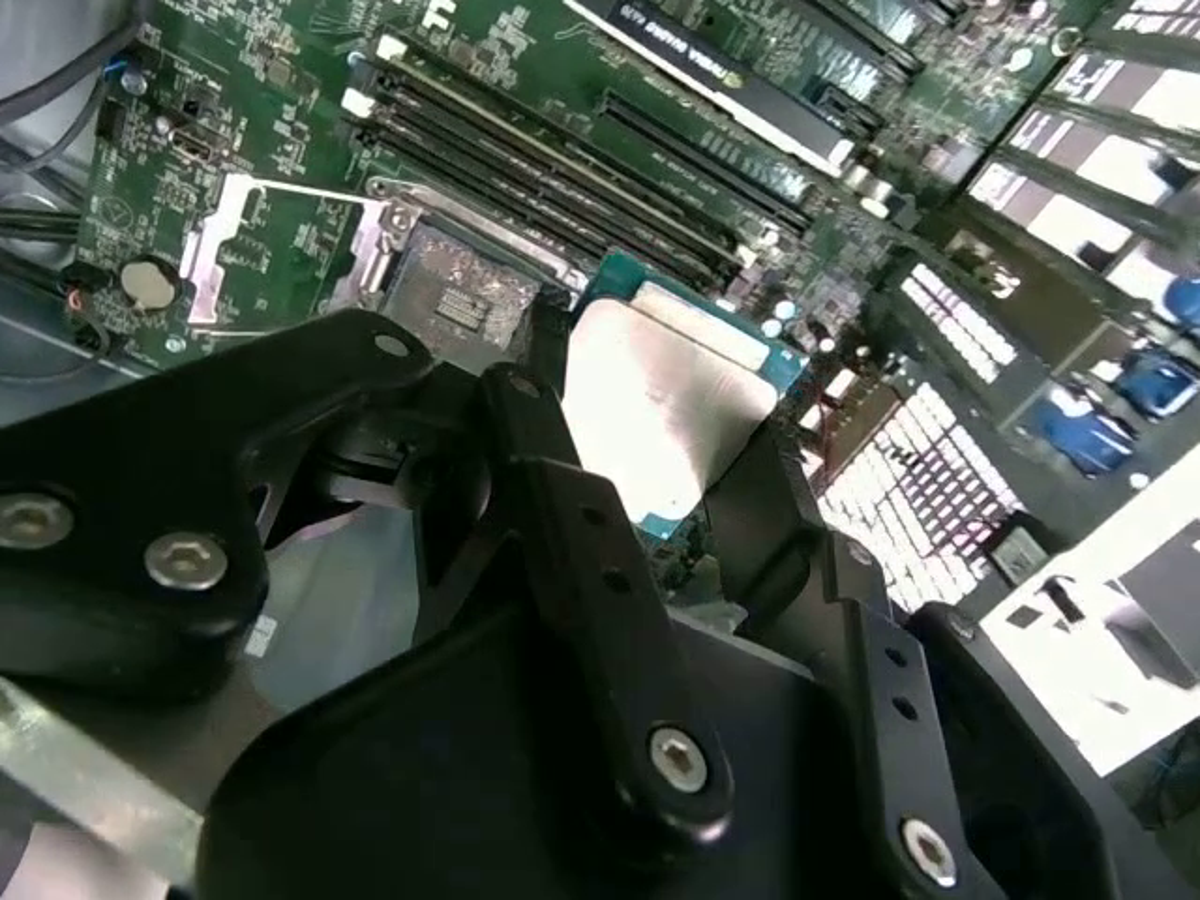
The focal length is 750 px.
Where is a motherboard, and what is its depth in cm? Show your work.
Pixel: (306, 154)
Edge pixels: (90, 183), (962, 183)
Size in the image = 962 - 90 = 872 px
Actual size ≈ 32.7 cm
Depth = focal length * actual size / size in the image = 750 * 32.7 / 872 = 28.1 cm
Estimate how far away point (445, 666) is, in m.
0.07
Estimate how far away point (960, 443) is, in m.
0.25
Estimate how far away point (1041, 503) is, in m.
0.20
